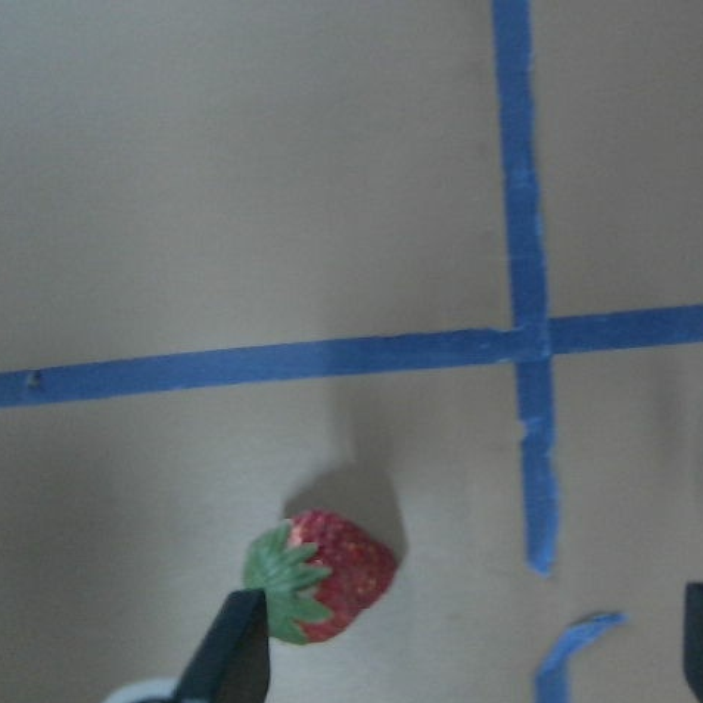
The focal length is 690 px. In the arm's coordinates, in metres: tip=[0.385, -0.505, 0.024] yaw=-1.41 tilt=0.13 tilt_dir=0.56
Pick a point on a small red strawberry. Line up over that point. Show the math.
Small red strawberry: at (320, 568)
Spot straight below the gripper: (469, 568)
Offset right in the image: about -0.035 m
Offset up in the image: about 0.009 m
Image right, in the arm's axes = (cos(yaw), sin(yaw)) = (cos(-1.41), sin(-1.41)) = (0.160, -0.987)
Image up, in the arm's axes = (-sin(yaw), cos(yaw)) = (0.987, 0.160)
Move = offset right * image right + offset up * image up = -0.035 * (0.160, -0.987) + 0.009 * (0.987, 0.160) = (0.003, 0.036) m
Target = tip + move = (0.385, -0.505) + (0.003, 0.036) = (0.388, -0.469) m
Length of the move = sqrt(0.003^2 + 0.036^2) = 0.036 m
Lined up before the move (within 0.02 m)? 0.036 >= 0.02, so no
